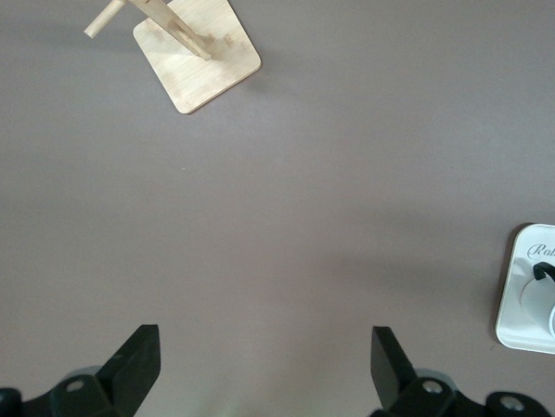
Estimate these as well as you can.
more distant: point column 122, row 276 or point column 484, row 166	point column 122, row 276
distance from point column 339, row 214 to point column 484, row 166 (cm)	24.8
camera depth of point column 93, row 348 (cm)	70.0
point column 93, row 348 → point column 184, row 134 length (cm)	45.1
